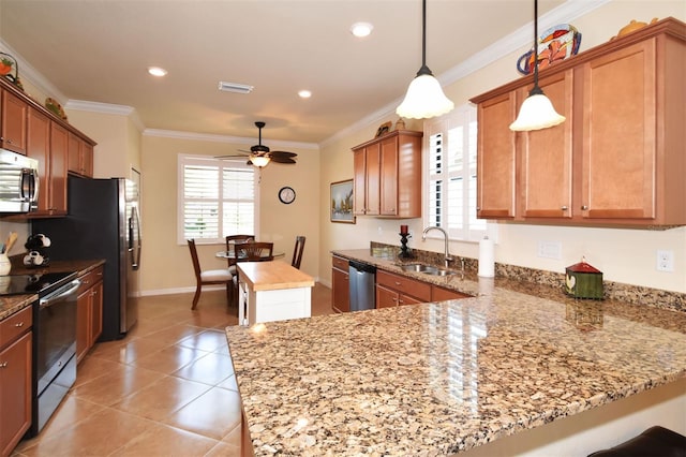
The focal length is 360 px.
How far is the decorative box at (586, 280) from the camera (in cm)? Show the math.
Edge pixels: (582, 260), (582, 299)
Actual span ≈ 23.1 cm
Apparent span = 299 − 260 = 39 px
Depth = focal length × actual span / apparent span = 360 × 23.1 / 39 = 213.2 cm
